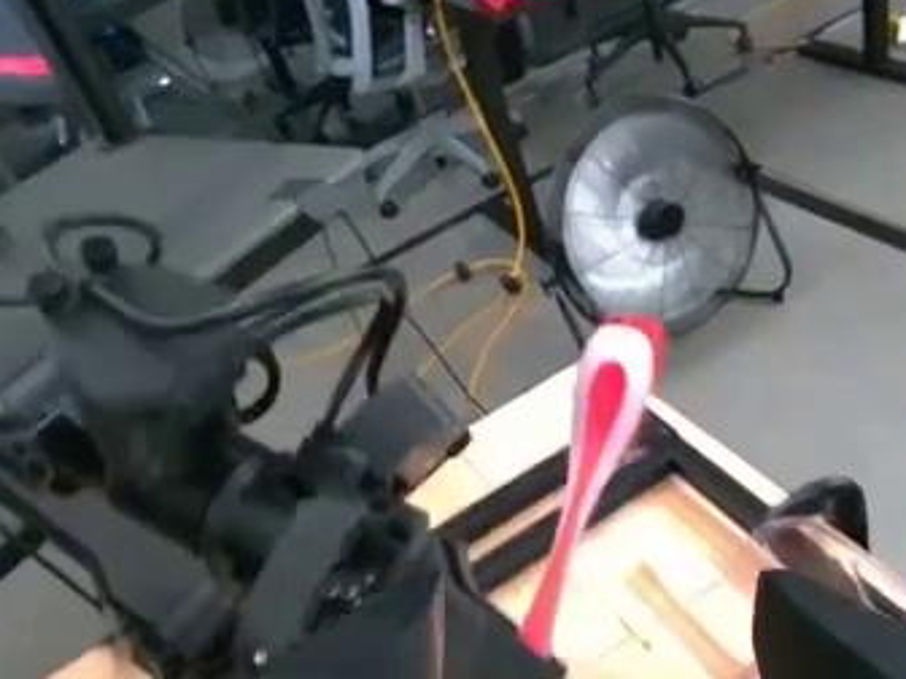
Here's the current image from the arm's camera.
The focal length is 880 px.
Laterally, the pink brush near (624, 348) lies away from the gripper tips by 3 cm right.
The remaining forward travel before the fingers are even with the pink brush near (624, 348) is 26 cm.
